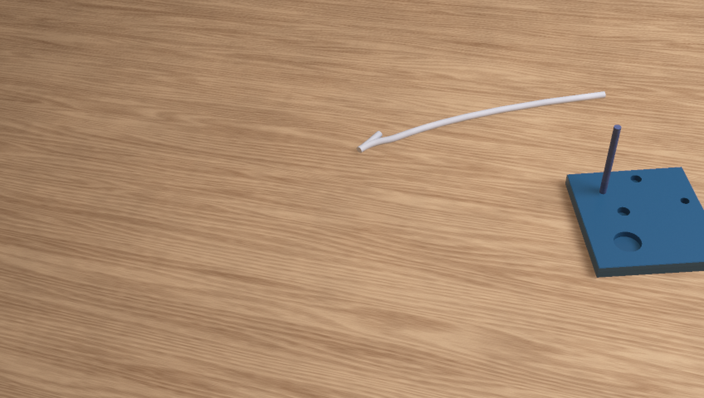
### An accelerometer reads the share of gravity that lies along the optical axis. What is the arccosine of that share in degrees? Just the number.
46

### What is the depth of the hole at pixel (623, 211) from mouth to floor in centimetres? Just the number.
0.7

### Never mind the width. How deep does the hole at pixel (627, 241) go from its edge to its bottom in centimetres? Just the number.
0.6

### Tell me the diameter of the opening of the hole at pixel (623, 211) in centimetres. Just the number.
1.0

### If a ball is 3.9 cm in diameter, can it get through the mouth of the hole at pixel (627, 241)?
no

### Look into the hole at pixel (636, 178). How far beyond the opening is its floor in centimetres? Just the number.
0.6

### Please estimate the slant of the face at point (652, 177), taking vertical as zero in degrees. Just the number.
90

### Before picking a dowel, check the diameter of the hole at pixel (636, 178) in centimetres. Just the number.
0.9

